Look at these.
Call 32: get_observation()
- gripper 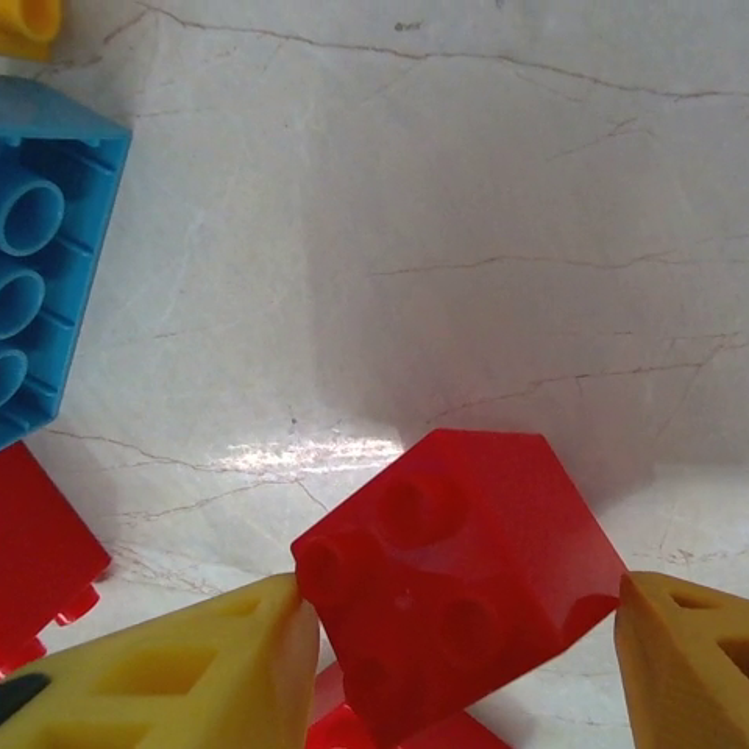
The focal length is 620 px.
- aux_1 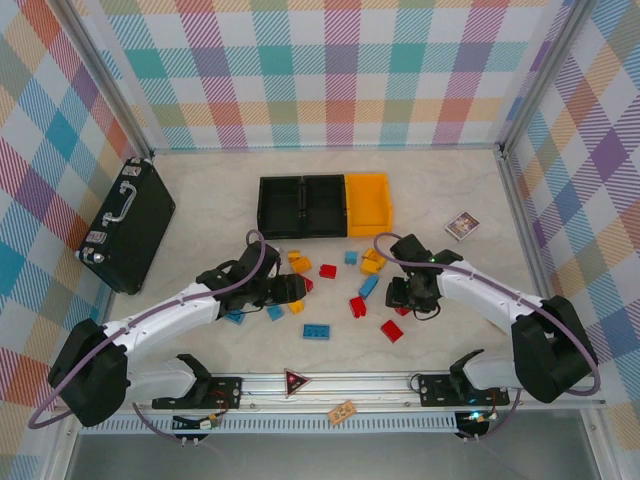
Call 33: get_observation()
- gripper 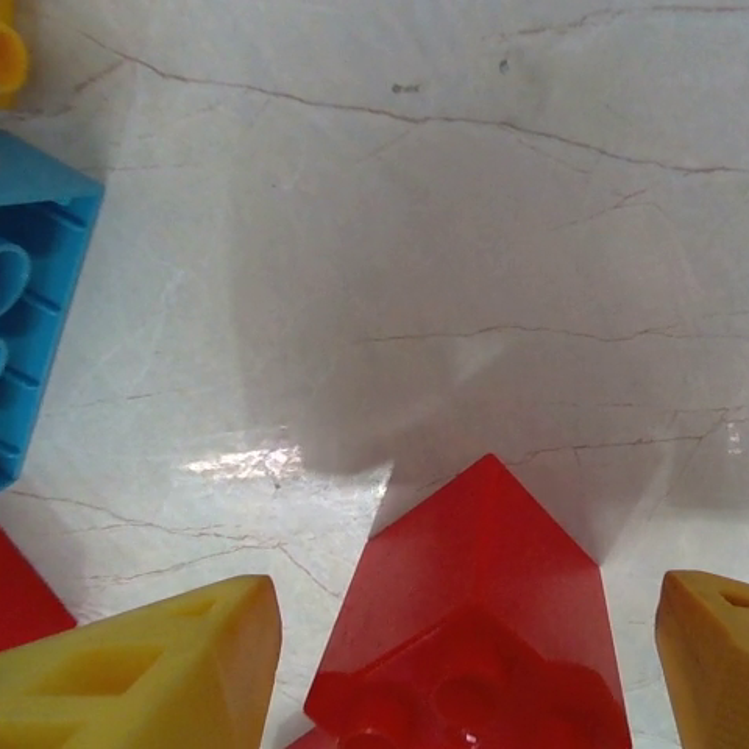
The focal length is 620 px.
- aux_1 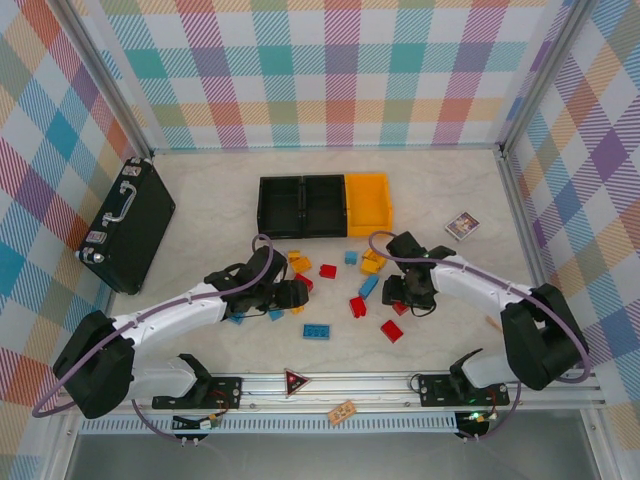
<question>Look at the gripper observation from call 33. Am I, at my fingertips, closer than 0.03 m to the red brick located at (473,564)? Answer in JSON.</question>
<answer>{"answer": true}</answer>
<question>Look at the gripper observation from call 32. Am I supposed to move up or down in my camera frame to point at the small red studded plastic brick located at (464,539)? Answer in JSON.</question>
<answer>{"answer": "up"}</answer>
